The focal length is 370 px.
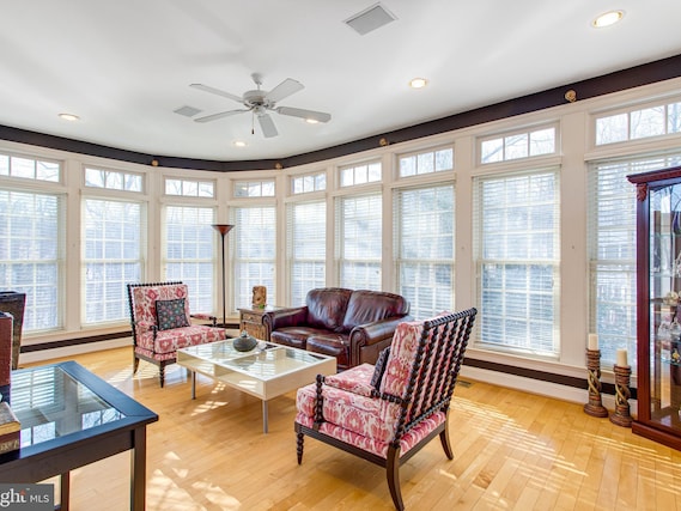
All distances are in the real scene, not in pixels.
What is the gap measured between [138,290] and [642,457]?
488cm

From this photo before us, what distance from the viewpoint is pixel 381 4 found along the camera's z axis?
7.40 feet

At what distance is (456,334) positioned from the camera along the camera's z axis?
213 cm

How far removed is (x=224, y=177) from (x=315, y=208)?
69.7 inches

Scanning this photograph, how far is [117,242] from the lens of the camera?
554cm

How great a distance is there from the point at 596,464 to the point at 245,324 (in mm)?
3906

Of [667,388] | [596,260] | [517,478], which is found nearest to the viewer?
[517,478]

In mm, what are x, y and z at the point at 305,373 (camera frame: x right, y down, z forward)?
(-281, 980, 3037)

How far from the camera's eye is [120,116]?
4234 mm

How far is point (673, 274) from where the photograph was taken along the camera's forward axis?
8.70 ft

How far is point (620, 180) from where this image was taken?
3112 millimetres

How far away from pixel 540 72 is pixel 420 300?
103 inches

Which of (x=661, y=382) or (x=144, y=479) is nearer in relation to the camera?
(x=144, y=479)

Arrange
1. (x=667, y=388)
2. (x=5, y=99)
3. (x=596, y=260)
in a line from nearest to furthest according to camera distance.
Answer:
(x=667, y=388) < (x=596, y=260) < (x=5, y=99)

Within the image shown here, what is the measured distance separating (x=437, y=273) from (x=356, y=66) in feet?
7.84

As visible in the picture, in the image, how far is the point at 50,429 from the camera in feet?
4.35

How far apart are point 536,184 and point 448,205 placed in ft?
3.09

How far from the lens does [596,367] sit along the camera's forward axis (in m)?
3.01

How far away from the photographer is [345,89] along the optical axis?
3.47 meters

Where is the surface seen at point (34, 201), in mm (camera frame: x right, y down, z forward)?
(-3936, -695, 4867)

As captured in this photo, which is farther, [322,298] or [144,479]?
[322,298]

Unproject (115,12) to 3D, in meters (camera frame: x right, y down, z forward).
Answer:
(-1.44, -1.56, 2.40)

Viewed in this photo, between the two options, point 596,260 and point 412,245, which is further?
point 412,245
